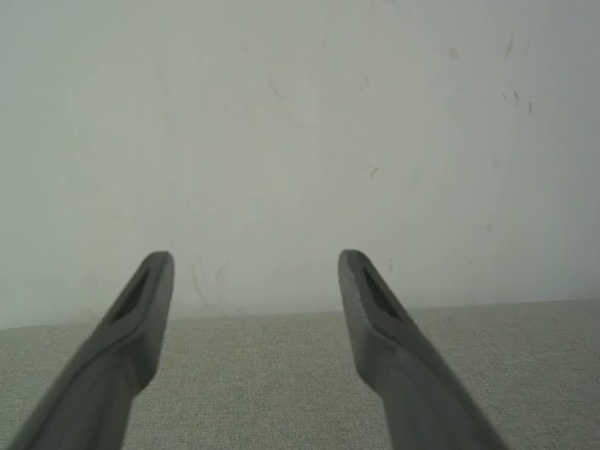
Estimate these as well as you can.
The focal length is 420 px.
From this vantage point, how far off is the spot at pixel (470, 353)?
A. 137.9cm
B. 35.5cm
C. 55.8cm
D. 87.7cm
B

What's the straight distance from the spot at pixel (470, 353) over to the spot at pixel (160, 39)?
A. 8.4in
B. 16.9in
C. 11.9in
B

